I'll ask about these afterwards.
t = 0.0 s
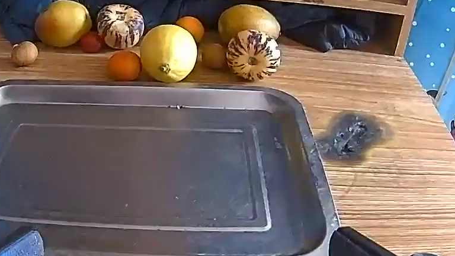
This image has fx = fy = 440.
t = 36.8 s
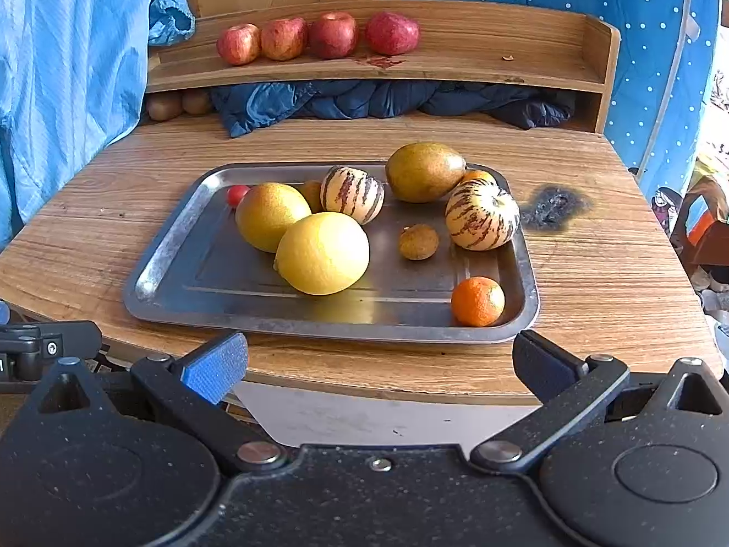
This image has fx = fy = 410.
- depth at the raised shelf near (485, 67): 466 millimeters.
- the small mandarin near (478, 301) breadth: 35 millimeters.
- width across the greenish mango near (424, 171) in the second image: 67 millimeters.
